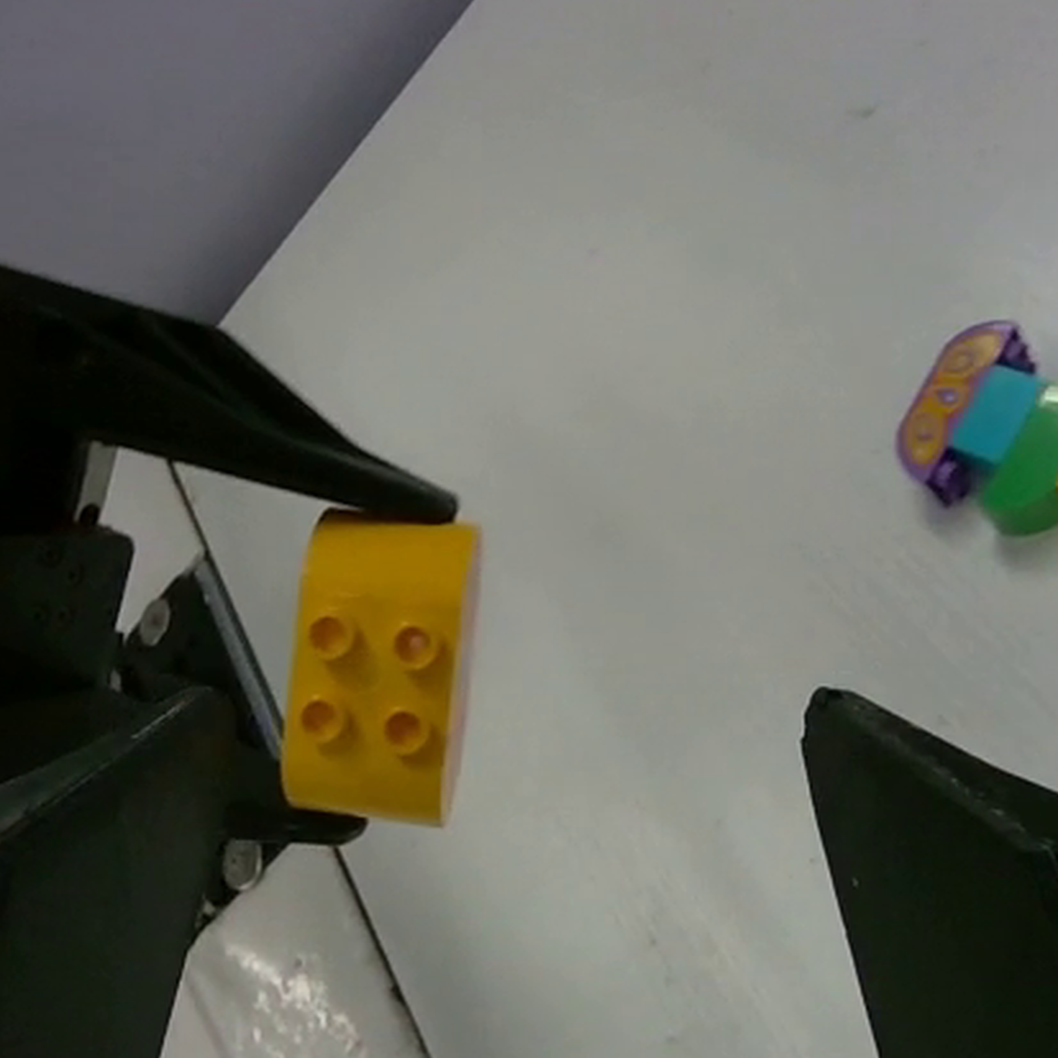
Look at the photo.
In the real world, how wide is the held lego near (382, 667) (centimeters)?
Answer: roughly 3.3 cm
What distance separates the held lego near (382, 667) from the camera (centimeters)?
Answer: It's 19.2 cm away.
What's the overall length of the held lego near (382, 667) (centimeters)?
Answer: It measures roughly 5.7 cm.
